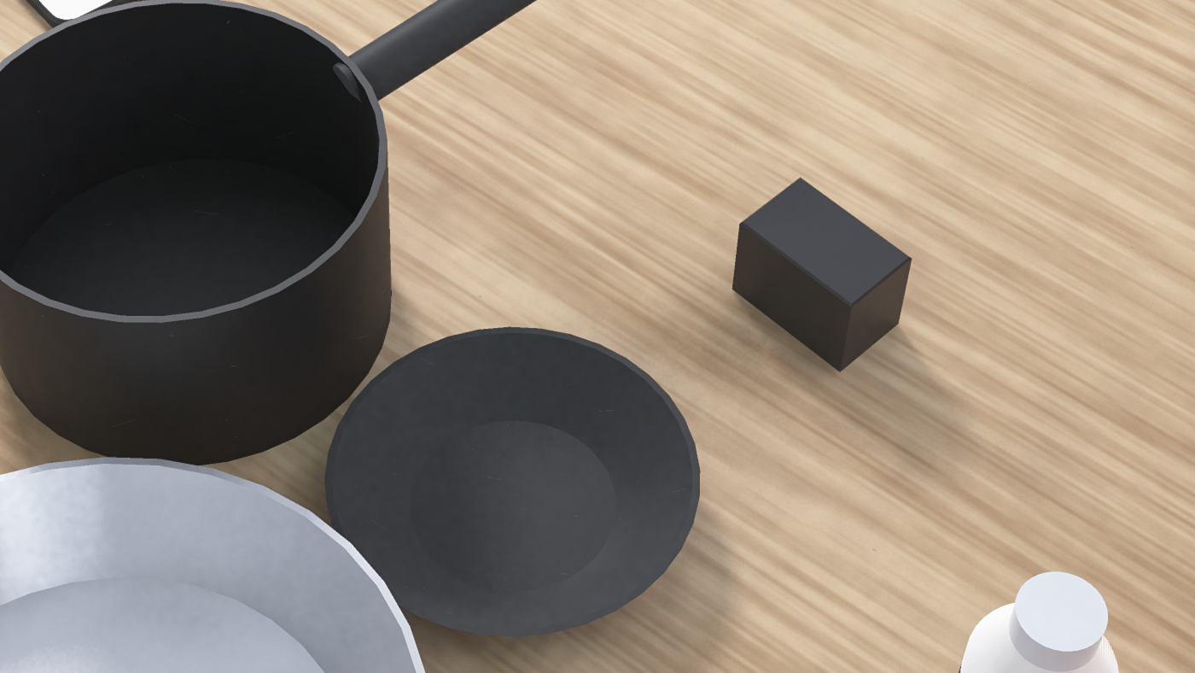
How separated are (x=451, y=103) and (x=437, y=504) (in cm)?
22.0

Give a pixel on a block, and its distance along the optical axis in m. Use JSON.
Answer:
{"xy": [820, 273], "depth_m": 0.924}

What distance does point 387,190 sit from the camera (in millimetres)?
903

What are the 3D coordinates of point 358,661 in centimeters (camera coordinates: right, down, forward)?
(-8.7, 11.8, 83.5)

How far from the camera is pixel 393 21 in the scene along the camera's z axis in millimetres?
1069

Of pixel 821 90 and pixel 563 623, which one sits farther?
pixel 821 90

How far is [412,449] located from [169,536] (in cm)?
10.3

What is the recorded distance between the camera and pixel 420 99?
1.039m

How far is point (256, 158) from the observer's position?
100.4 cm

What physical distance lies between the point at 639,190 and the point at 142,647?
0.989 ft

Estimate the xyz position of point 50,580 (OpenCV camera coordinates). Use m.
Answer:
(-0.207, 0.092, 0.870)

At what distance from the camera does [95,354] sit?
85.5cm

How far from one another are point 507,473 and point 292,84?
190 millimetres

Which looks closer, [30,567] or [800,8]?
[30,567]

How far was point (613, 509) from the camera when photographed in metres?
0.899

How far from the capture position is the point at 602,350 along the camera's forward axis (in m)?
0.922

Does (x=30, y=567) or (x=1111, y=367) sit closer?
(x=30, y=567)

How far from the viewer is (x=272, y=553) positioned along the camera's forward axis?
856mm

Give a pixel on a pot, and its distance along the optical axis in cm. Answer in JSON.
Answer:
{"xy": [200, 215], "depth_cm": 98.7}
